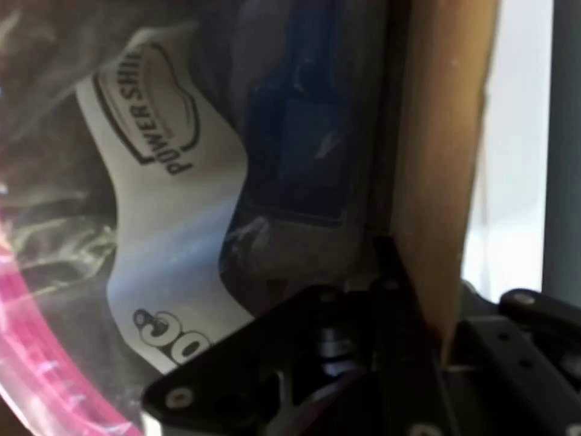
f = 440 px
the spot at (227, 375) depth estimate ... 9.2 cm.
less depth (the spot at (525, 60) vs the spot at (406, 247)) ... The spot at (406, 247).
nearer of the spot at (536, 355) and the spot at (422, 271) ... The spot at (536, 355).
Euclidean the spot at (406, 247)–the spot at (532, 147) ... 17.6 cm.
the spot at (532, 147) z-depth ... 27.1 cm.
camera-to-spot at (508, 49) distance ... 25.0 cm.
